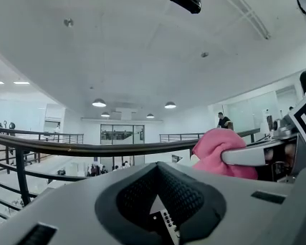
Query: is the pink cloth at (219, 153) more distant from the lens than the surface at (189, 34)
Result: No.
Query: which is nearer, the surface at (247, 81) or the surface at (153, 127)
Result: The surface at (247, 81) is closer.
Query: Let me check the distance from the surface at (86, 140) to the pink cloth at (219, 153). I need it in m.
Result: Roughly 7.47 m in a straight line.
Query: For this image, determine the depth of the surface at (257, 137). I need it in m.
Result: It's about 3.71 m away.
